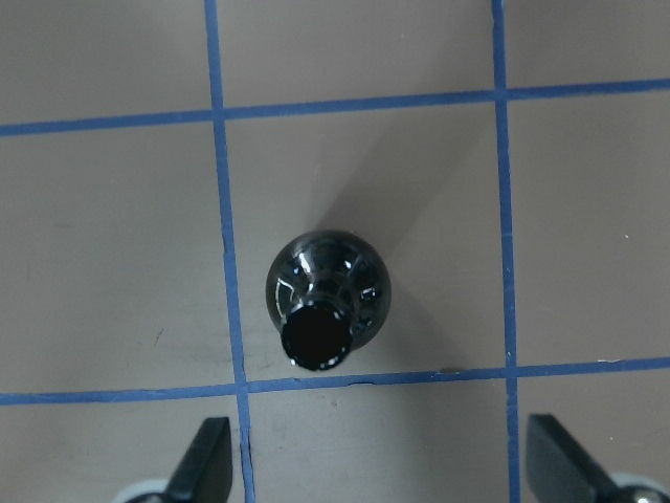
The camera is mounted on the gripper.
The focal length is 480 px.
Input: what correction lines the end effector up with the bottle? horizontal and vertical
(in cm) Roughly is fine. Answer in JSON. Count right and up as positive.
Output: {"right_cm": -1, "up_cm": 3}
Input: Please estimate how far the bottle lies ahead of the gripper tips along its pointing axis. (in cm) Roughly is fine. Answer in JSON.
Output: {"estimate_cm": 3}
